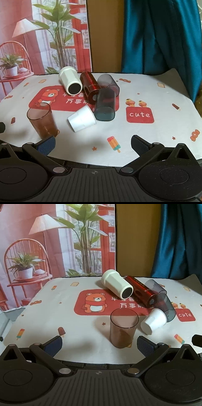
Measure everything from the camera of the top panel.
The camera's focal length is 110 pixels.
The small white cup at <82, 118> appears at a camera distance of 30 centimetres.
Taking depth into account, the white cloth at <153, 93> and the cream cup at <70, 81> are 35 centimetres apart.
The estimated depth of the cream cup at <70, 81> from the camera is 43 centimetres.
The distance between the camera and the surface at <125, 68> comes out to 63 centimetres.
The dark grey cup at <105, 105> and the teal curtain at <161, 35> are 41 centimetres apart.
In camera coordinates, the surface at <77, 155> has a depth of 26 centimetres.
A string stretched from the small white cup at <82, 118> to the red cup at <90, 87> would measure 15 centimetres.
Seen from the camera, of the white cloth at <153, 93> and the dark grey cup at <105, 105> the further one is the white cloth.
